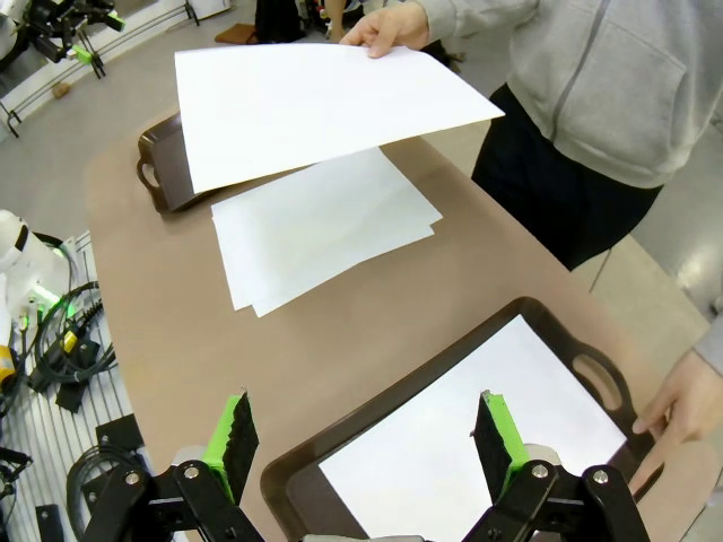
- Where along the depth axis is pixel x=592, y=288, counting from the camera? (Unit: cm)
- 143.9 cm
- So how far away from us is pixel x=598, y=379 in this picture? (Unit: cm)
- 43.0 cm
- What depth would a depth sensor at the camera report for pixel x=392, y=361? (Unit: cm)
- 48.2 cm
- Which is closer to the camera if you compare pixel x=179, y=148 and pixel x=95, y=473?
- pixel x=95, y=473
